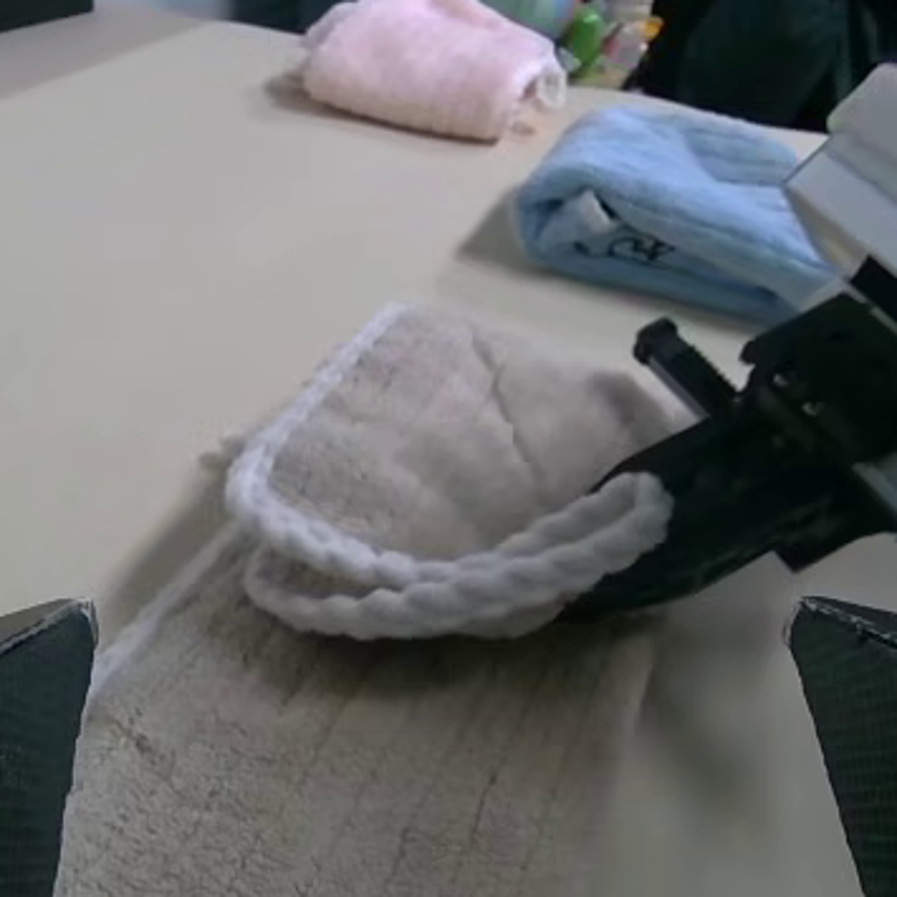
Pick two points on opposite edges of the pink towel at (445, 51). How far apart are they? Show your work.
True size: about 15.6 cm
Edges: (328, 18), (563, 85)
Size in the image = sqrt((563 - 328)^2 + (85 - 18)^2) = 244 px
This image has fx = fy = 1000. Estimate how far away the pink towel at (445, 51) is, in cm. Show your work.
Depth = focal length * true size / size in the image = 1000 * 15.6 / 244 = 63.9 cm
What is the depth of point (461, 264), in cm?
44.8
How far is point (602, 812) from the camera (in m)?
0.208
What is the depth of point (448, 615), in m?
0.218
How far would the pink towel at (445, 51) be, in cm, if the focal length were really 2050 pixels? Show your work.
Depth = focal length * true size / size in the image = 2050 * 15.6 / 244 = 131.1 cm
